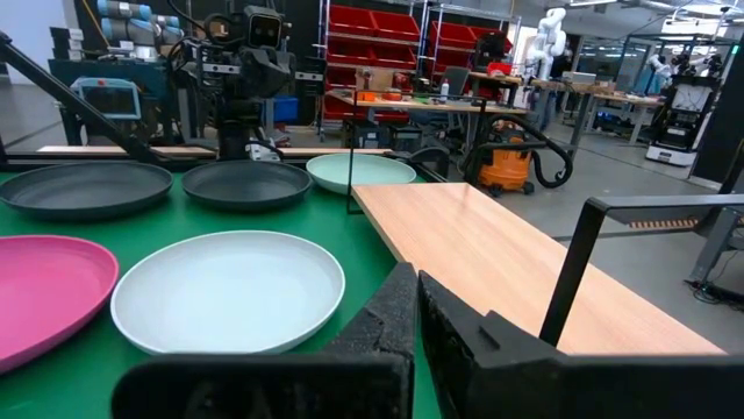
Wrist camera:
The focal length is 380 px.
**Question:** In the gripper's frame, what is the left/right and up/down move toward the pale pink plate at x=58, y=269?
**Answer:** Left by 29.8 centimeters; down by 11.3 centimeters.

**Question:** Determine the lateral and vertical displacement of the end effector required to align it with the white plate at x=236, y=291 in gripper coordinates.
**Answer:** Left by 13.7 centimeters; down by 13.4 centimeters.

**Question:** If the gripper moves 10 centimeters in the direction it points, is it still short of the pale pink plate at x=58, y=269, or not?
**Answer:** Yes.

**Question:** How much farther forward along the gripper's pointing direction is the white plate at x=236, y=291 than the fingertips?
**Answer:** 19.8 centimeters.

